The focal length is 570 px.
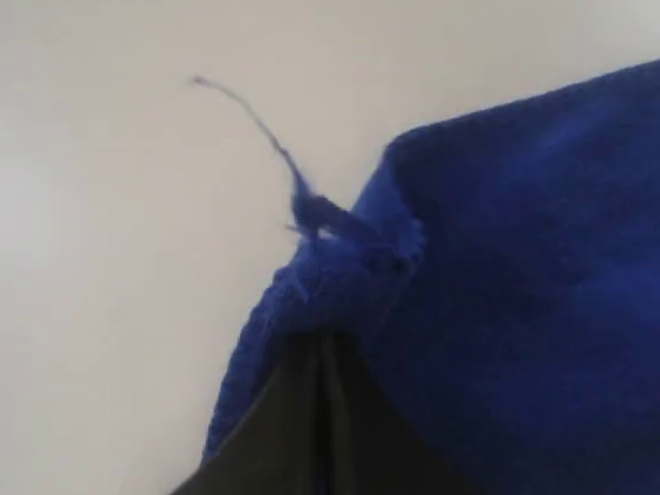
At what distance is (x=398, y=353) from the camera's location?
14.0 centimetres

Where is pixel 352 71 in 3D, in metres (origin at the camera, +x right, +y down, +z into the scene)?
(0.007, -0.052, 0.168)

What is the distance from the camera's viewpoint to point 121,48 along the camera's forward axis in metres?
0.18

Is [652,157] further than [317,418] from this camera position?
Yes

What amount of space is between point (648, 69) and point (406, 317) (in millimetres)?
89

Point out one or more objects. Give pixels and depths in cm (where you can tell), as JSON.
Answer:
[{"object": "towel", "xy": [524, 263], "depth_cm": 14.1}, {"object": "loose thread", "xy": [275, 143]}]

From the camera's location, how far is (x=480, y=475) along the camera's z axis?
5.24 inches

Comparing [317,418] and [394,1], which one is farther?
[394,1]

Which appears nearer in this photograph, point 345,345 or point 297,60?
point 345,345

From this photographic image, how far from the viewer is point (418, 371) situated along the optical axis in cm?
13.9

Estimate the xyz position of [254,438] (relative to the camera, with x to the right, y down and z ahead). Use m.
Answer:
(-0.010, 0.026, 0.079)

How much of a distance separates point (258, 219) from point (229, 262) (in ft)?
0.05

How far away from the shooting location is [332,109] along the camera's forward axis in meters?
0.17

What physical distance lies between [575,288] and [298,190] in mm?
73

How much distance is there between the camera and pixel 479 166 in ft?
0.49

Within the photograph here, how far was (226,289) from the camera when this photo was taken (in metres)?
0.15

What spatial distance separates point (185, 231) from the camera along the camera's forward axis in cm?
16.0

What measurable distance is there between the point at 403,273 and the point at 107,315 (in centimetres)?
8.0
